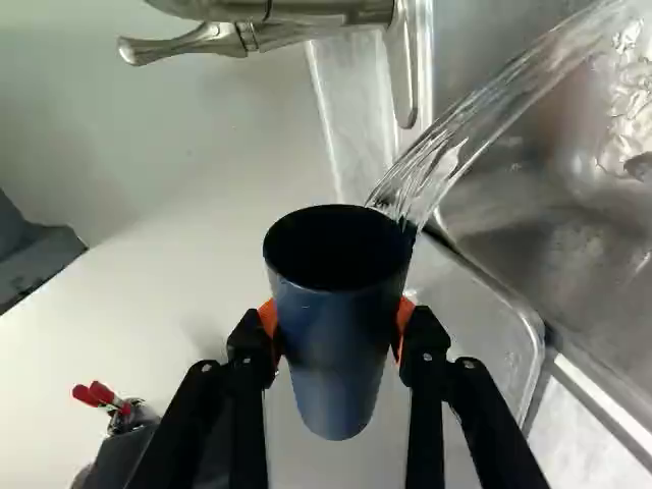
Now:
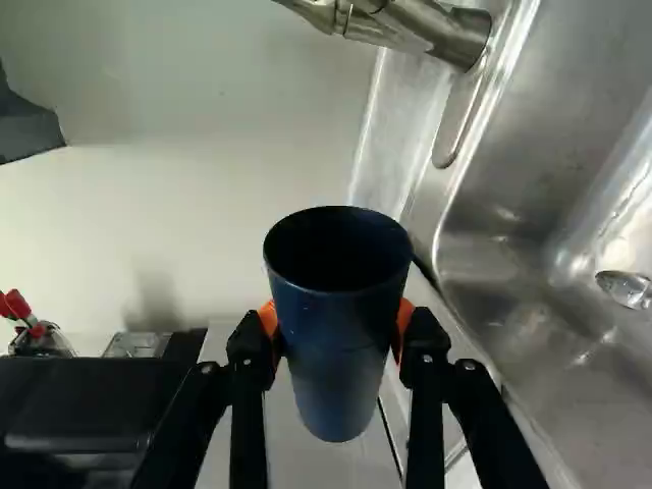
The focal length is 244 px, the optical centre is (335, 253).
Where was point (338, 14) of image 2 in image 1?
[243, 35]
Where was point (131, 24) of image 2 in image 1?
[93, 128]
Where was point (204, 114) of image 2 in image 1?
[182, 176]
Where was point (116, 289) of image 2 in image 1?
[177, 351]
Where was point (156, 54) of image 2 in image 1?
[123, 143]
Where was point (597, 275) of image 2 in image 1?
[625, 166]
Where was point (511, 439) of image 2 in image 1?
on the gripper
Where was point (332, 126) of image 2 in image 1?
[295, 135]
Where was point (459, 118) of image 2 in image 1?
[404, 71]
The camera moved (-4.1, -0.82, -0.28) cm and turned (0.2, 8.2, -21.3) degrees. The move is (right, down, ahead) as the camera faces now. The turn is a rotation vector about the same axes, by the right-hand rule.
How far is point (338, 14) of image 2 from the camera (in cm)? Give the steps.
Same point in image 1: (243, 35)
Lens distortion: small
With the camera's turn undone = (243, 35) rotated by (-0.2, -8.2, 21.3) degrees = (293, 2)
Disparity in x = 293 - 338 = -45 px
Pixels from centre = 293 - 335 = -42 px
Depth = (focal length * move right - pixels from centre * move ahead) / disparity = (244 * (-4.1) - (-42) * (-0.28)) / (-45) = (-1000.4 - 11.76) / (-45) = -1012.16 / (-45) = 22.5 cm
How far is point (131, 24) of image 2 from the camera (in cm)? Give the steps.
Same point in image 1: (93, 128)
Lens distortion: too large to triangulate
Estimated depth ≈ 28.7 cm
